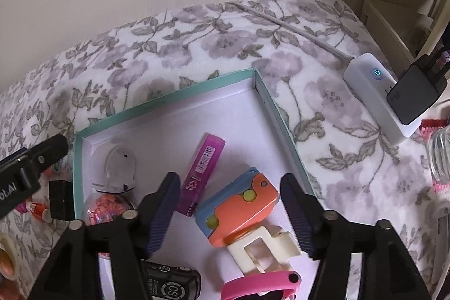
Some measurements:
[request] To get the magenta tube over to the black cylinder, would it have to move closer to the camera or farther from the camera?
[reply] closer
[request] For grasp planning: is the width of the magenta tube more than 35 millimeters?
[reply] no
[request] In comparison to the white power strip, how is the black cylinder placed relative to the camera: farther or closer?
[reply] closer
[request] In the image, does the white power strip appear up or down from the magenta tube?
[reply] up
